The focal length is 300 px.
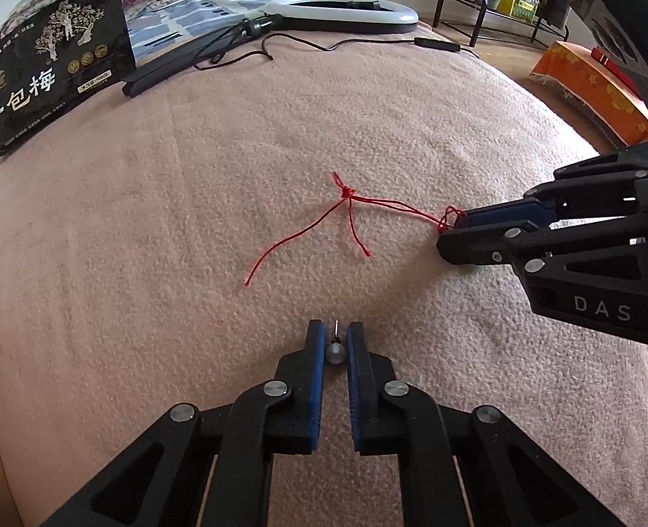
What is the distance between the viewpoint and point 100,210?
0.16 meters

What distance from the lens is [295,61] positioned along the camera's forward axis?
259 mm

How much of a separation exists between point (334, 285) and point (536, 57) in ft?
8.22

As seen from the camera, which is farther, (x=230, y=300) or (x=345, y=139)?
(x=345, y=139)

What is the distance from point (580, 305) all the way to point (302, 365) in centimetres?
9.0

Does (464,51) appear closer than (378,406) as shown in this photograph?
No

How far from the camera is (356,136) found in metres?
0.19

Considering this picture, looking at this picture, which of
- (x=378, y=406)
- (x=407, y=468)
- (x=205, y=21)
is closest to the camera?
(x=407, y=468)

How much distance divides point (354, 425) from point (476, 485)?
0.04 m

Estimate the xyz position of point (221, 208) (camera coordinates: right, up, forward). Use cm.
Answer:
(-5.8, 3.1, 16.0)

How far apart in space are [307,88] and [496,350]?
0.24 meters

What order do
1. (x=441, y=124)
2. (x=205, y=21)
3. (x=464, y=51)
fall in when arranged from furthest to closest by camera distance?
1. (x=205, y=21)
2. (x=464, y=51)
3. (x=441, y=124)

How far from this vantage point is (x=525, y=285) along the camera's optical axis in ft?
0.28

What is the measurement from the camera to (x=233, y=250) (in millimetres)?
147

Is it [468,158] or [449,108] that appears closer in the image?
[468,158]

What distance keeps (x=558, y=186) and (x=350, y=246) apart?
0.11 meters

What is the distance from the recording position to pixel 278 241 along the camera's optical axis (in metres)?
0.15

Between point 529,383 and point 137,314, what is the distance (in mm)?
199

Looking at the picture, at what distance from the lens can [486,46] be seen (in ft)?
4.15

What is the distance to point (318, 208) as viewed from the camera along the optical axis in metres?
0.16

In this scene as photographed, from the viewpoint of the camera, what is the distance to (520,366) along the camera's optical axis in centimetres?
12.0

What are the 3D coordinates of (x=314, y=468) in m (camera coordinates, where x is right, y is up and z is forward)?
(-0.005, -0.082, 0.099)

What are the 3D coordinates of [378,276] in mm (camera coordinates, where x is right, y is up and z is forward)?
(26, -6, 142)
